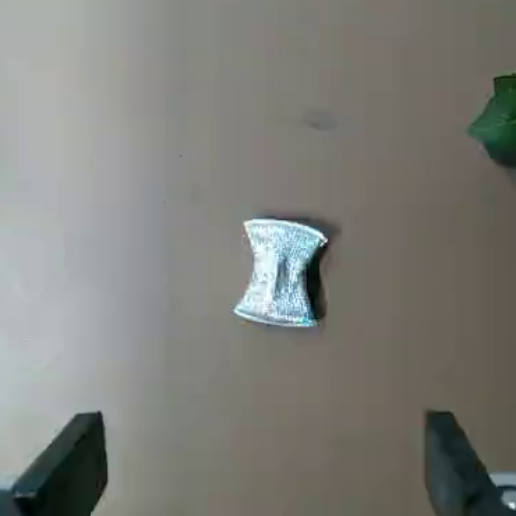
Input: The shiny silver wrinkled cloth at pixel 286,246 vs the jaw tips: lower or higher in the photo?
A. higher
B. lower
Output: A
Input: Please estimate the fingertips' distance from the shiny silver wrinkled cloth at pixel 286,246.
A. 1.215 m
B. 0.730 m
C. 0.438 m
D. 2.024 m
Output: C
